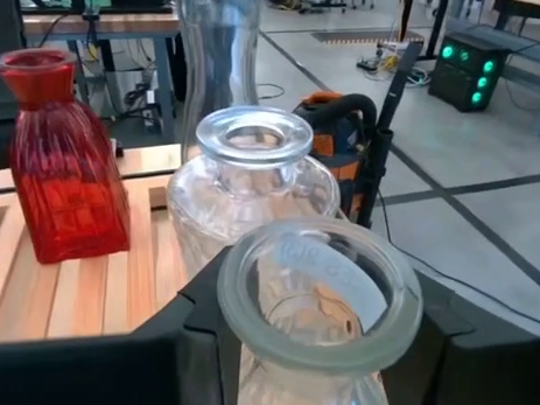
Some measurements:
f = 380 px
> What does the red vase at pixel <63, 165> measure lengthwise?
11.4 cm
